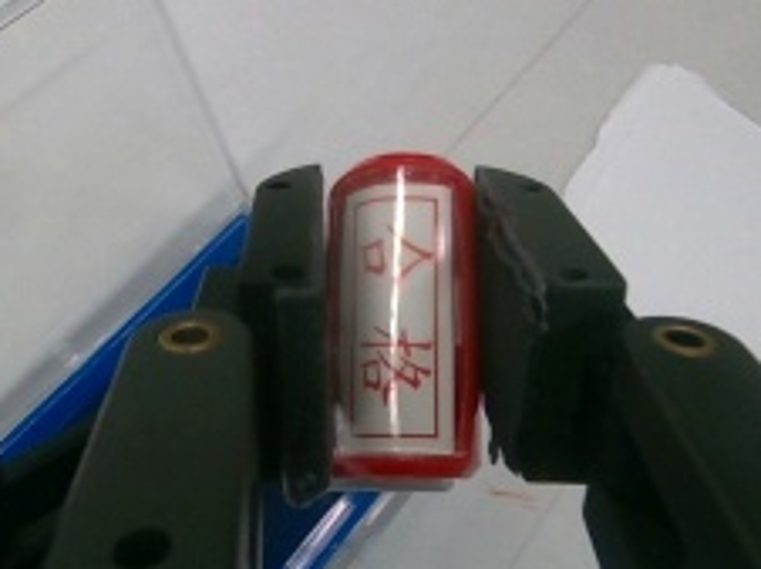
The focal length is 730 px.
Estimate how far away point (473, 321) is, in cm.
10.6
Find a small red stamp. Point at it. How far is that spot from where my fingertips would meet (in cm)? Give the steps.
Where the fingertips would meet: at (379, 268), depth ≈ 10.8 cm
Small red stamp: at (402, 338), depth ≈ 10.2 cm
Ahead = object depth - fingertip depth = 10.2 - 10.8 = -0.6 cm
Right of the fingertips ≈ 0.3 cm
Down from the fingertips ≈ 1.0 cm
Total distance = sqrt(ahead^2 + right^2 + down^2) = sqrt((-0.6)^2 + 0.3^2 + 1.0^2) = 1.2 cm
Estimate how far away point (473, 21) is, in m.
0.279
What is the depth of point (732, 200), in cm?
25.1
